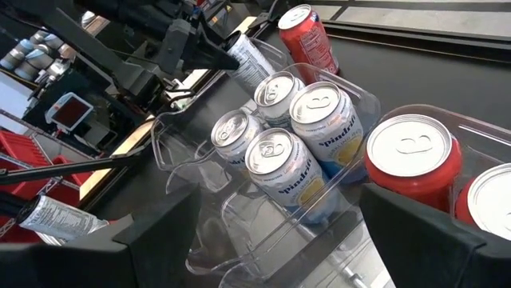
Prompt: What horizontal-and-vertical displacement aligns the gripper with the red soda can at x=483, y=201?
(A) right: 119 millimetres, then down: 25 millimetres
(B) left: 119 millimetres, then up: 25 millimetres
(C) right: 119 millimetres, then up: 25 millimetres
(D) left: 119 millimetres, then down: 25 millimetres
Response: (A)

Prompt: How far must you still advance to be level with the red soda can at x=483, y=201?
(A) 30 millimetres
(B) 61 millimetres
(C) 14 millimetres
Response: (A)

